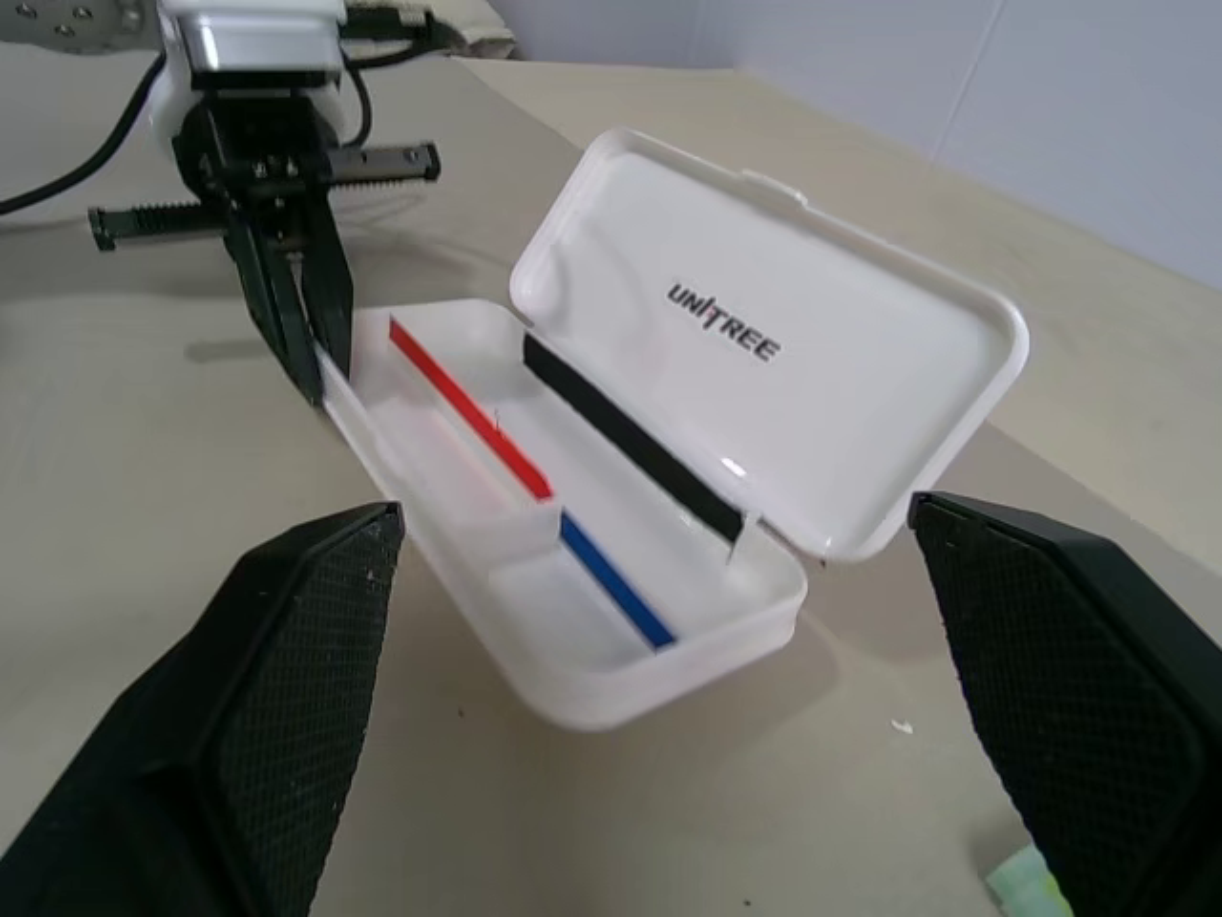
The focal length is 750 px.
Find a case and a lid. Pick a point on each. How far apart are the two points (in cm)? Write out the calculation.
Case: at (732, 381), depth: about 25.8 cm
Lid: at (812, 363), depth: about 24.0 cm
Offset across the image: about 2.3 cm
Depth offset = 25.8 - 24.0 = 1.8 cm
Straight-line distance = sqrt(offset across the image^2 + depth offset^2) = sqrt(2.3^2 + 1.8^2) = 2.9 cm
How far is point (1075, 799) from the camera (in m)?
0.067
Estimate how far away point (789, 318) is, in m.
0.248
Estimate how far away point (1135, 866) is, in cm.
6.0
